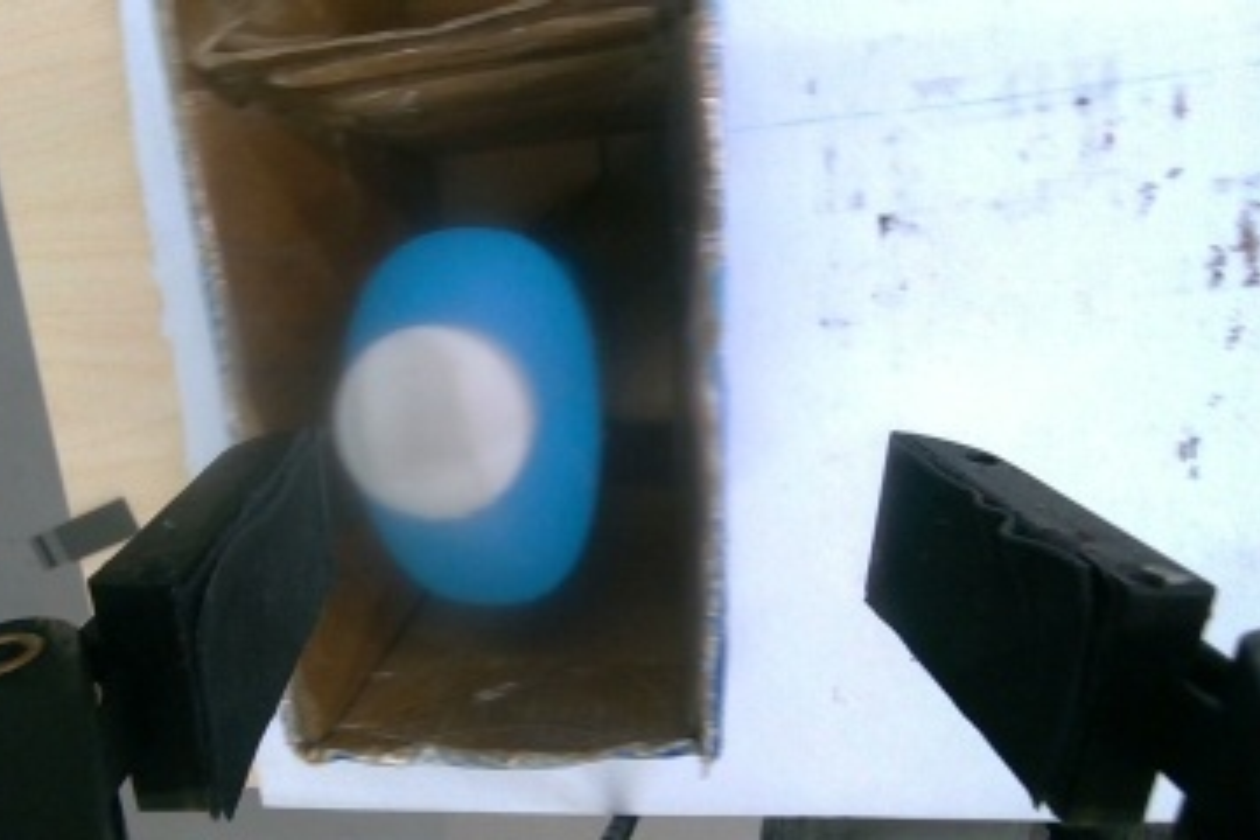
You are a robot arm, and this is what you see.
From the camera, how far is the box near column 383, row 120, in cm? About 21.9 cm from the camera.
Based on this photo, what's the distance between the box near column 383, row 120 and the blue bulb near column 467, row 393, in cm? They're about 13.2 cm apart.
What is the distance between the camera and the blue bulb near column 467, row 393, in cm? Depth: 12.1 cm.
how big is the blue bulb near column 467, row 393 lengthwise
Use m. It's about 0.077 m long.
